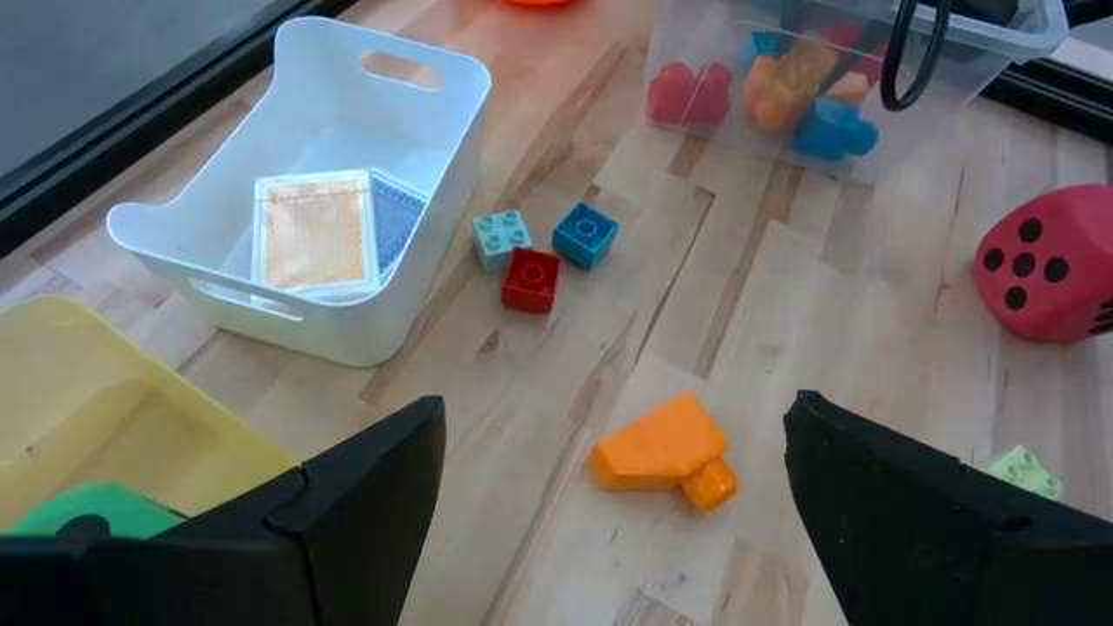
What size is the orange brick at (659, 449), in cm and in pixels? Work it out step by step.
True size ~ 6.7 cm
Endpoints: (602, 485), (710, 418)
Size in pixels = sqrt((710 - 602)**2 + (485 - 418)**2) = 127 px
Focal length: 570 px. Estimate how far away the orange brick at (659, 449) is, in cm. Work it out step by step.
Depth = focal length * true size / size in pixels = 570 * 6.7 / 127 = 30.1 cm
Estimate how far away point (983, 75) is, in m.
0.35
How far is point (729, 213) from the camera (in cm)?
42.3
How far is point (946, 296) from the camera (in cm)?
40.7
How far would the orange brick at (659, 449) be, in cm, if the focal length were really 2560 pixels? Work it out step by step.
Depth = focal length * true size / size in pixels = 2560 * 6.7 / 127 = 135.1 cm
